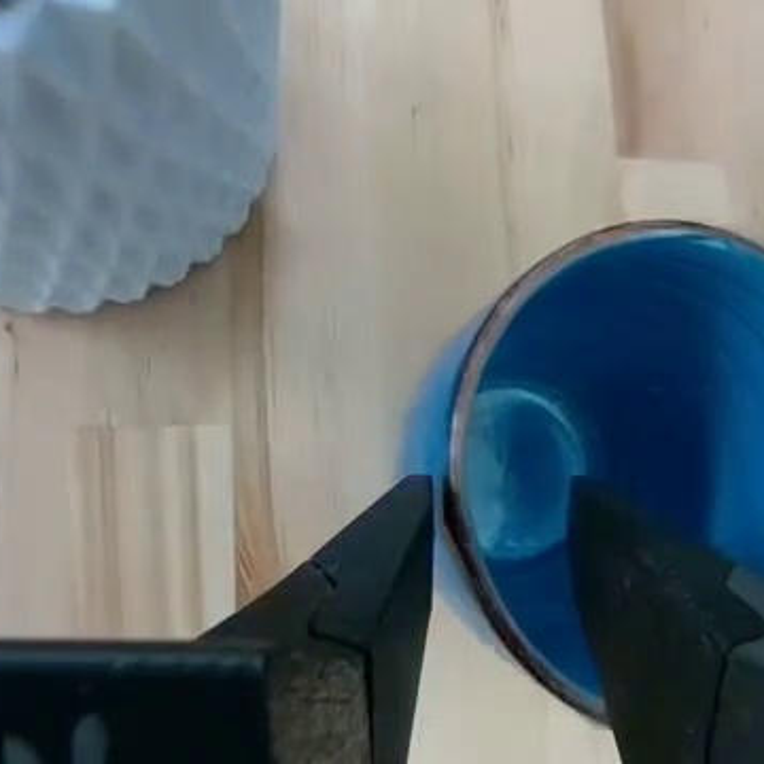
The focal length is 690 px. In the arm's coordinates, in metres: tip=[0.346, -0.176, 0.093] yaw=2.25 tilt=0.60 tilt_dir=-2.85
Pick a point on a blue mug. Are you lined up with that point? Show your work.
Blue mug: at (697, 444)
Spot straight below the gripper: (399, 517)
Error right in the picture ≈ 0.062 m
Error up in the picture ≈ 0.016 m
Picture right, in the arm's axes = (cos(yaw), sin(yaw)) = (cos(2.25), sin(2.25)) = (-0.628, 0.778)
Picture up, in the arm's axes = (-sin(yaw), cos(yaw)) = (-0.778, -0.628)
Move = error right · picture right + error up · picture up = 0.062 · (-0.628, 0.778) + 0.016 · (-0.778, -0.628) = (-0.051, 0.038) m
Goal = tip + move = (0.346, -0.176) + (-0.051, 0.038) = (0.295, -0.138) m
Length of the move = √((-0.051)² + 0.038²) = 0.064 m
Lined up (within 0.02 m)? 0.064 ≥ 0.02, so no
